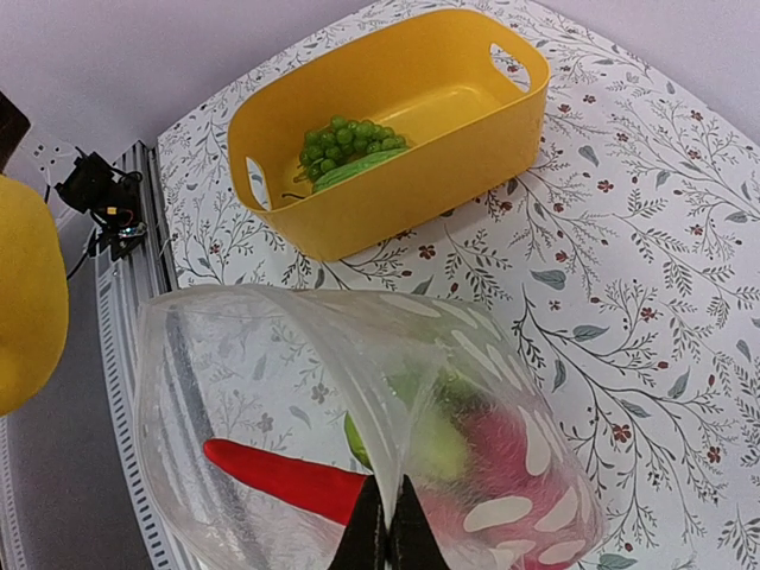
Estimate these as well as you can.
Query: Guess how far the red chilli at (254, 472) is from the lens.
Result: 142 millimetres.
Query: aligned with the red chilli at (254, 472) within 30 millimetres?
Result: No.
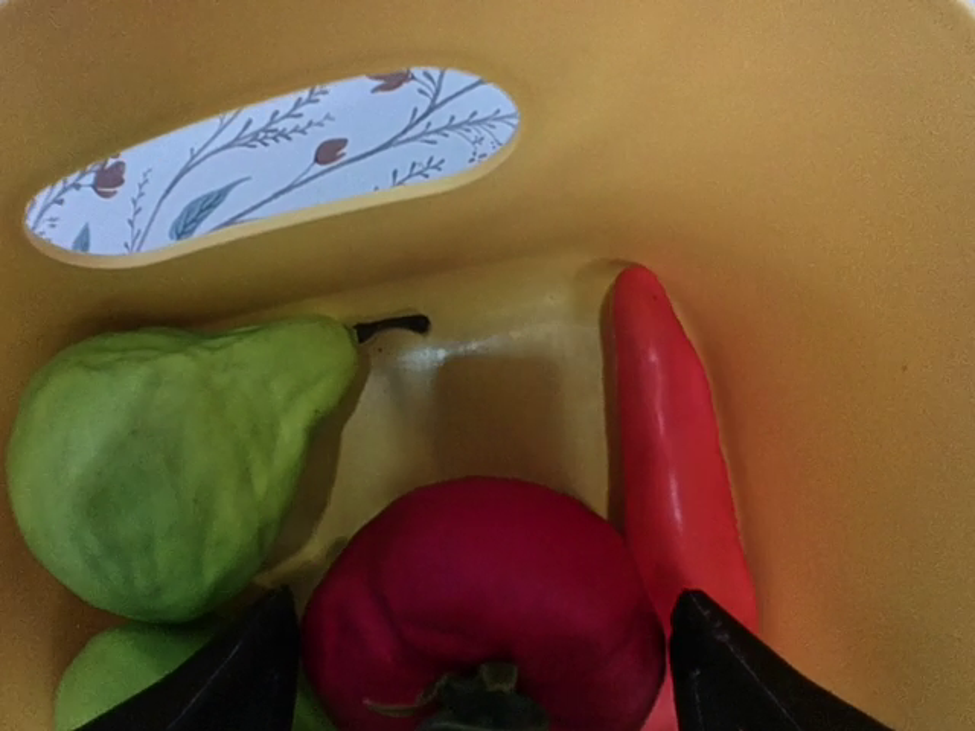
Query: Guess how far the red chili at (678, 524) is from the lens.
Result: 109 millimetres.
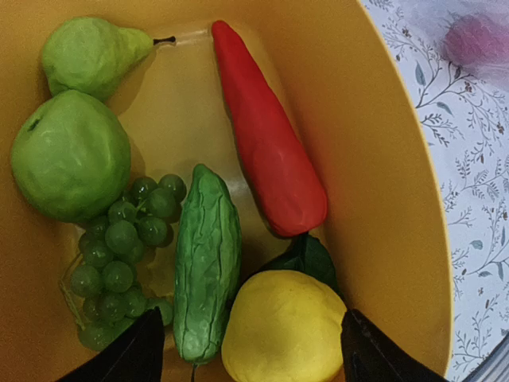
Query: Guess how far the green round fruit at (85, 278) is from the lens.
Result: 123 millimetres.
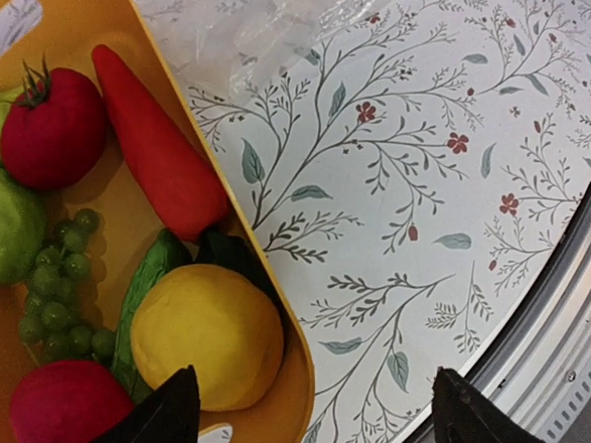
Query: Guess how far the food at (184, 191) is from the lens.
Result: 166 millimetres.
